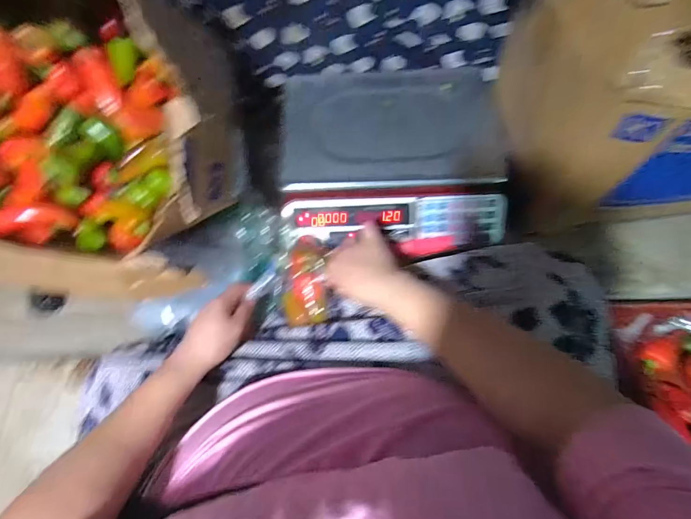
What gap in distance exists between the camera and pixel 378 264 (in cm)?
46.0

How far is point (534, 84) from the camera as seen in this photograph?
0.47m

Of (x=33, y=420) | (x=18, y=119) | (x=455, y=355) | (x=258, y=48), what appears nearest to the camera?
(x=455, y=355)

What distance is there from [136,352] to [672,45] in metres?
0.71

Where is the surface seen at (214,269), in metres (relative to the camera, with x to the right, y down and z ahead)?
(-0.205, 0.016, 0.562)

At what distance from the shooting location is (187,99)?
36.6 centimetres

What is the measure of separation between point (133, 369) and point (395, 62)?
640 millimetres

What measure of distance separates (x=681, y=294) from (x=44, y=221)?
97.0 centimetres

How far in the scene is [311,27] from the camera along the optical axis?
0.56 meters

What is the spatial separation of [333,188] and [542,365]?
1.258 ft

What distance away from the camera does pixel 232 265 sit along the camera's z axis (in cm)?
58.0

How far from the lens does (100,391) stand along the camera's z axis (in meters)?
0.49

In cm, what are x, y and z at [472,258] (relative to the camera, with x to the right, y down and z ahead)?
(15.4, -0.1, 43.7)

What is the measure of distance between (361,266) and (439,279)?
99 millimetres

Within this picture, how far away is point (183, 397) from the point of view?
38.3 centimetres

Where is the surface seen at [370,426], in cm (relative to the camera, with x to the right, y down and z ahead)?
(2.1, 14.4, 30.9)

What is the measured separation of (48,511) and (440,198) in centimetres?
54.6

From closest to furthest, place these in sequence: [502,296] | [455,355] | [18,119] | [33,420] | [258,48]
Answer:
[455,355] < [502,296] < [18,119] < [258,48] < [33,420]

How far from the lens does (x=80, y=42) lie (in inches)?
16.82

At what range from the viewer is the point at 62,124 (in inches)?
18.44

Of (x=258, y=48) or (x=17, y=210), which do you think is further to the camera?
(x=258, y=48)

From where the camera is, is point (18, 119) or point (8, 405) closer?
point (18, 119)

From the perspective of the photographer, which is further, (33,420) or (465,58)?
(33,420)
